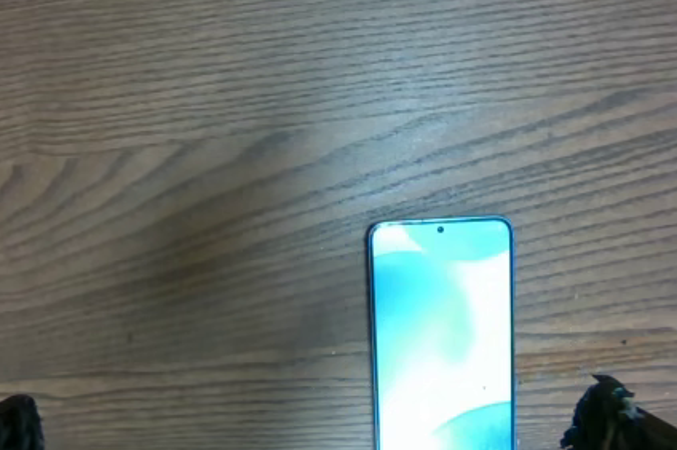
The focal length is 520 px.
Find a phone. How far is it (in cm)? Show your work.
Location: (441, 259)
Edges: (374, 361), (511, 358)
Span in the image = sqrt((511 - 374)**2 + (361 - 358)**2) = 137 px
Physical span ~ 7.3 cm
Depth = focal length * physical span / span in the image = 520 * 7.3 / 137 = 27.7 cm
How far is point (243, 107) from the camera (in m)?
0.275
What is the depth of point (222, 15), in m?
0.270
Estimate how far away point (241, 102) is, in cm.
27.5
